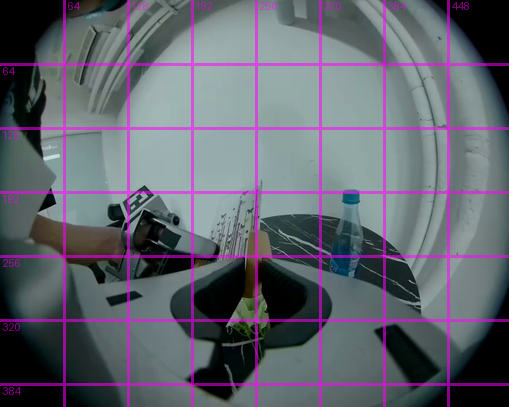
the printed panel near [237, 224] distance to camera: 139 mm
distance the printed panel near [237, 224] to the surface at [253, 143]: 611 mm
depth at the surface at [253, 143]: 636 mm
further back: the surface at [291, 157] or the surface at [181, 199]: the surface at [181, 199]
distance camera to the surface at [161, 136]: 848 mm
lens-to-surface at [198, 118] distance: 690 mm
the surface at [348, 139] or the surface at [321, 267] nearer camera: the surface at [321, 267]
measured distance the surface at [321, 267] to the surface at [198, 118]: 1032 mm
